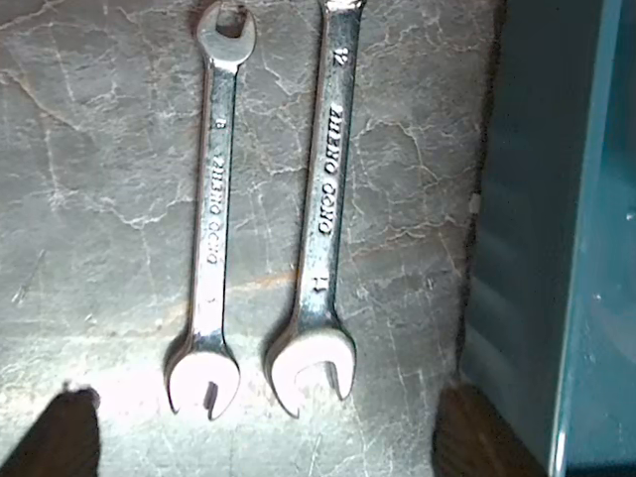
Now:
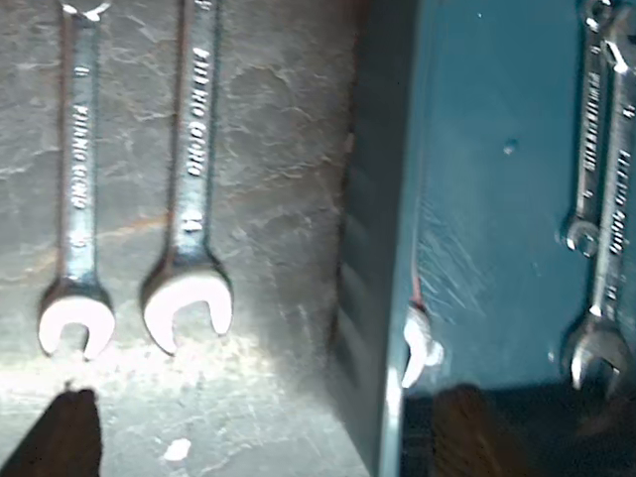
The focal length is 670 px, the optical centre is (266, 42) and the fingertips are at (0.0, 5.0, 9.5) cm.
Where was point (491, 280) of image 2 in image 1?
[607, 350]
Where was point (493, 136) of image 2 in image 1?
[615, 202]
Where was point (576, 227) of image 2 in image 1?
out of view
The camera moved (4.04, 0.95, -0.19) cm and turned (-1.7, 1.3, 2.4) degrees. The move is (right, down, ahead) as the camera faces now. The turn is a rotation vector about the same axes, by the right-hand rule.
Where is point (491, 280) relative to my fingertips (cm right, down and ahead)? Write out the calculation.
In image 1: (607, 350)
Lens distortion: small
With the camera's turn undone = (607, 350) rotated by (1.7, -1.3, -2.4) degrees = (596, 309)
Parallax in x = 596 - 491 = 105 px
Pixels from centre = 596 - 266 = 330 px
Depth = (focal length * move right - pixels from centre * move ahead) / parallax = (670 * 4.04 - 330 * (-0.19)) / 105 = (2706.8 - (-62.7)) / 105 = 2769.5 / 105 = 26.4 cm
Right of the camera: about 8.9 cm
Down from the camera: about 8.8 cm
Offset = (right, down, depth) - fingertips = (8.9, 8.8, 26.4) - (0.0, 5.0, 9.5) = (8.9, 3.8, 16.9) cm
Between the fingers? no
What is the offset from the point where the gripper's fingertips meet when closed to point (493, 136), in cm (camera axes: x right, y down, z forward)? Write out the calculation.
In image 1: (615, 202)
Lens distortion: small
With the camera's turn undone = (615, 202) rotated by (1.7, -1.3, -2.4) degrees = (600, 165)
Parallax in x = 600 - 493 = 107 px
Pixels from centre = 600 - 266 = 334 px
Depth = (focal length * move right - pixels from centre * move ahead) / parallax = (670 * 4.04 - 334 * (-0.19)) / 107 = (2706.8 - (-63.46)) / 107 = 2770.26 / 107 = 25.9 cm
Right of the camera: about 8.8 cm
Down from the camera: about 3.4 cm
Offset = (right, down, depth) - fingertips = (8.8, 3.4, 25.9) - (0.0, 5.0, 9.5) = (8.8, -1.6, 16.4) cm
Between the fingers? no
